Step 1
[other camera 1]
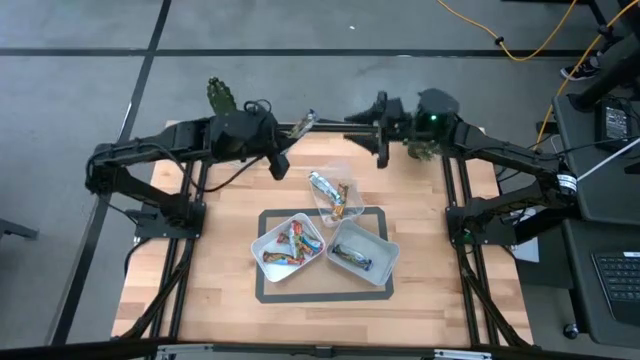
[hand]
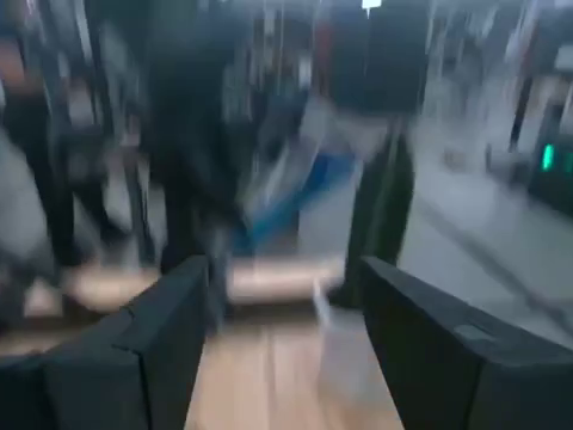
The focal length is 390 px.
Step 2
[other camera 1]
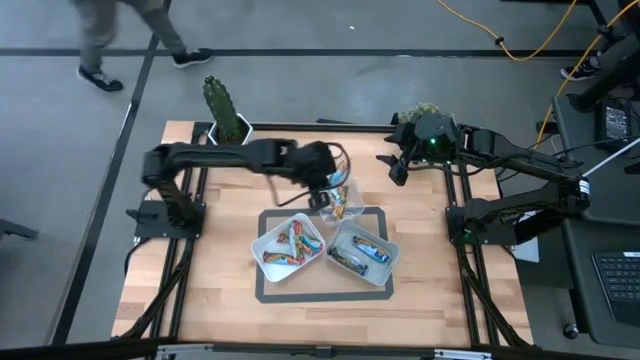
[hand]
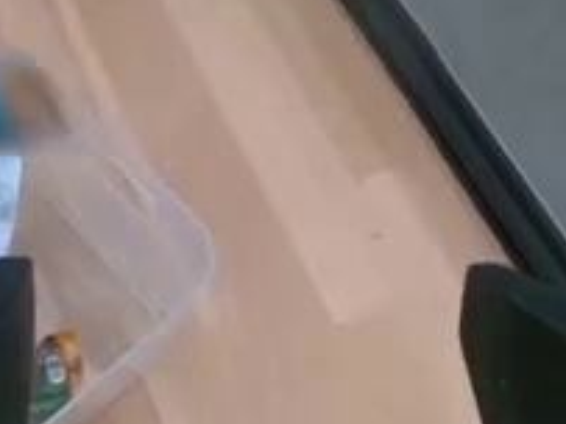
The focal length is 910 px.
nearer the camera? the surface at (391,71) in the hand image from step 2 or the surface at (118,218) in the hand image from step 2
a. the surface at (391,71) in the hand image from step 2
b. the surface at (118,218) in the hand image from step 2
b
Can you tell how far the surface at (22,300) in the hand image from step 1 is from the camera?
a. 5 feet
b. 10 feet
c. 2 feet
c
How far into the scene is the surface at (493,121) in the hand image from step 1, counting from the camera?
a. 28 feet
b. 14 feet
b
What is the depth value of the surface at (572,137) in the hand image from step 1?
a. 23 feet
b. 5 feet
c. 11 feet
c
